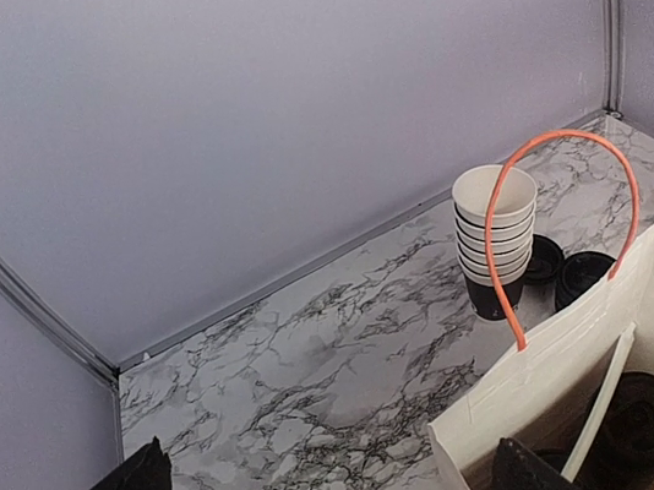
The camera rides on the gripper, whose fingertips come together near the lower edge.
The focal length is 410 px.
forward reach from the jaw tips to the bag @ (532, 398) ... 11.6 centimetres
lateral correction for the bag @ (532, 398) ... right
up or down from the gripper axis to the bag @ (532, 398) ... down
